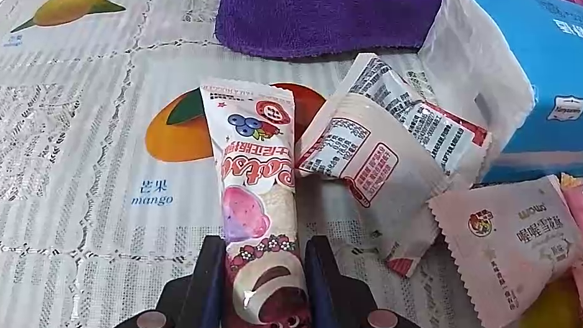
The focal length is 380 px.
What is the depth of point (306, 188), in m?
0.144
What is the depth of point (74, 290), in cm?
11.5
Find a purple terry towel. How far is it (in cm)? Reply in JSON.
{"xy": [283, 7], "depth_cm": 17.6}
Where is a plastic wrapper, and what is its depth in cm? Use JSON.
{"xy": [397, 150], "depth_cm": 12.6}
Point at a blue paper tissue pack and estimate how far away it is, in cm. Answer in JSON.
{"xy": [567, 88], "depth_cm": 10.4}
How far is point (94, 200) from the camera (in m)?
0.139
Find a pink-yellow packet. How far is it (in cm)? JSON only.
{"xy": [511, 237], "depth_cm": 11.4}
